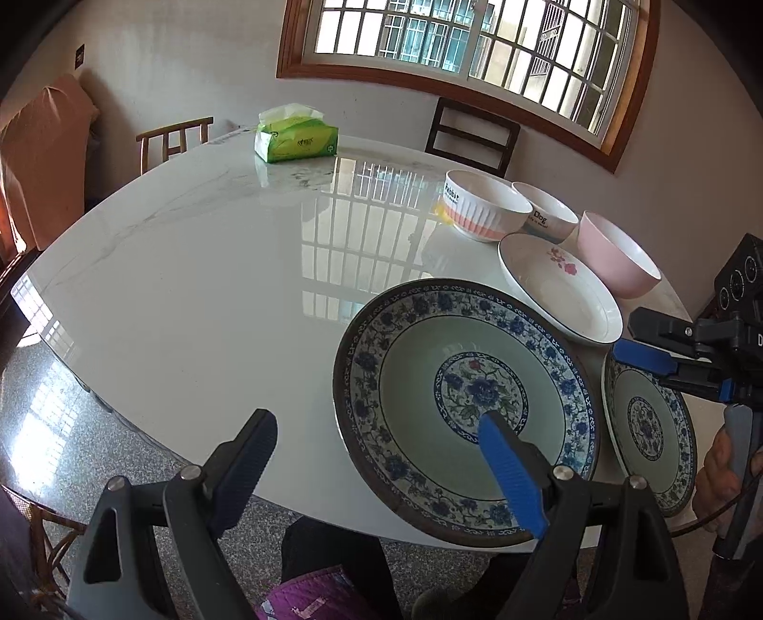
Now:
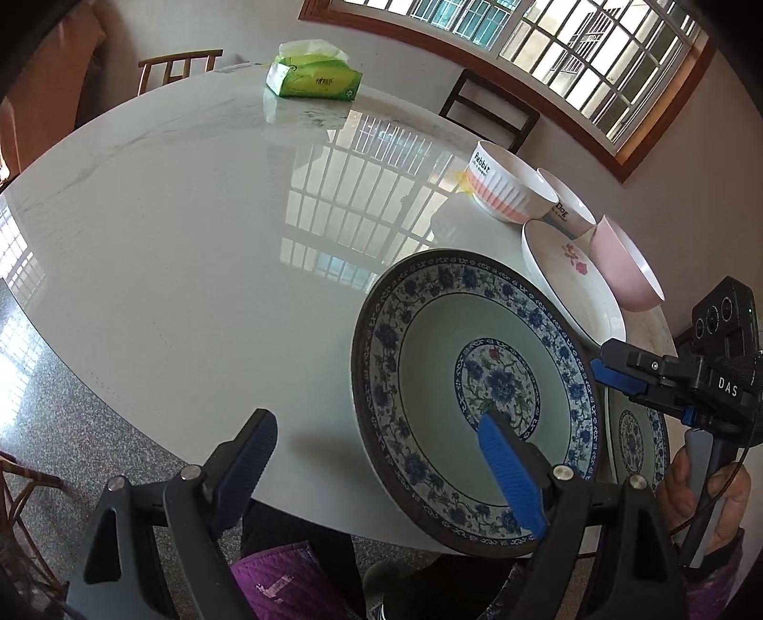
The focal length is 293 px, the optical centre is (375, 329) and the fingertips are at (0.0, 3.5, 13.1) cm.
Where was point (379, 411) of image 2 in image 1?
[359, 421]
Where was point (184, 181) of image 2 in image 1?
[198, 252]
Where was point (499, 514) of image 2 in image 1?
[487, 508]
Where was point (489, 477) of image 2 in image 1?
[484, 476]
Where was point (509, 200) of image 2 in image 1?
[482, 221]
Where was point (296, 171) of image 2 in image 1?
[305, 226]
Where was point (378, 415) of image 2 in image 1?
[359, 424]
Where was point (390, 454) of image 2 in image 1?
[370, 454]
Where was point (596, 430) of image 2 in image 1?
[593, 420]
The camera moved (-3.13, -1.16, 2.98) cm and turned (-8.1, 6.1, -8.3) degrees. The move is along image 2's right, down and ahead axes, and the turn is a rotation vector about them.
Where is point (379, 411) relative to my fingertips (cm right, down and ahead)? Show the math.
In image 1: (359, 421)
Lens distortion: small
Without the rotation = (359, 421) rotated by (8.1, -6.1, 8.3) degrees = (319, 373)
Parallax in x = 319 − 379 = -60 px
Pixels from centre = 319 − 375 = -56 px
Depth = (focal length × move right − pixels from centre × move ahead) / parallax = (293 × (-3.13) − (-56) × 2.98) / (-60) = (-917.09 − (-166.88)) / (-60) = -750.21 / (-60) = 12.5 cm
Right of the camera = (x − centre x) × depth / focal length = (379 − 375) × 12.5 / 293 = 0.2 cm
Down from the camera = (y − centre y) × depth / focal length = (411 − 329) × 12.5 / 293 = 3.5 cm
From the fingertips = (right, down, depth) − fingertips = (0.2, 3.5, 12.5) − (0.0, 3.5, 13.1) = (0.2, 0.0, -0.6) cm
If I closed now, would that point be between the fingertips? yes
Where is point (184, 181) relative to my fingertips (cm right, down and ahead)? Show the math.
In image 1: (198, 252)
Lens distortion: too large to triangulate
Depth ≈ 18.0 cm
Right of the camera ≈ -15.7 cm
Down from the camera ≈ -12.2 cm
From the fingertips = (right, down, depth) − fingertips = (-15.7, -12.2, 18.0) − (0.0, 3.5, 13.1) = (-15.7, -15.7, 4.9) cm
If I closed now, would that point be between the fingertips? no
